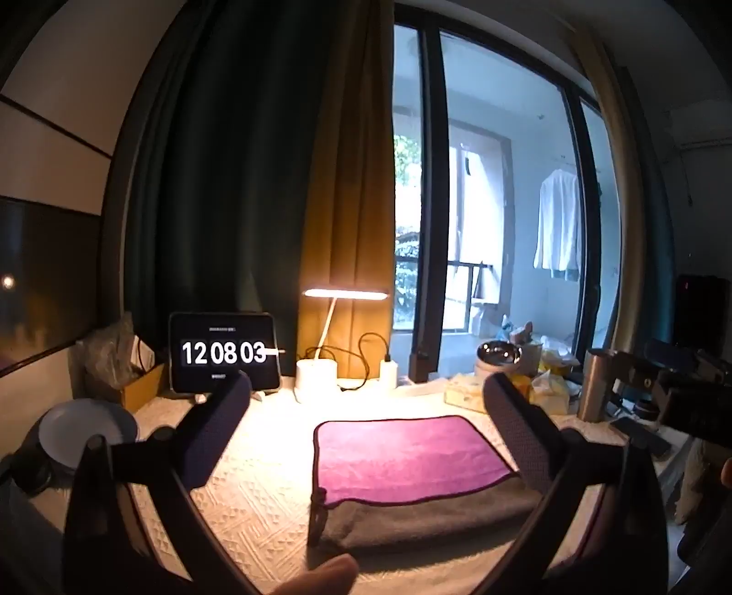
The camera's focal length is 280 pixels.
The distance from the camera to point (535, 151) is 169.7cm.
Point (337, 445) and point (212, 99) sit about 81.8cm from each other.
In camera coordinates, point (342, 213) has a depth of 61.6cm.
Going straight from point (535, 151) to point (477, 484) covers 231.8cm.
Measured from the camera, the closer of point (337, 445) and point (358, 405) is point (337, 445).
